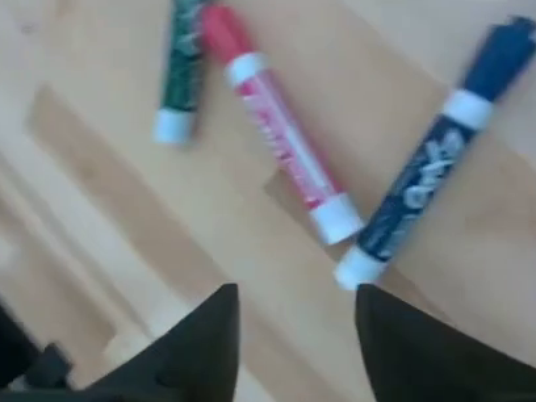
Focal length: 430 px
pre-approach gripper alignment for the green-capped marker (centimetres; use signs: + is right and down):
[-4.6, -4.8]
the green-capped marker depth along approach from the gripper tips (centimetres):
12.1
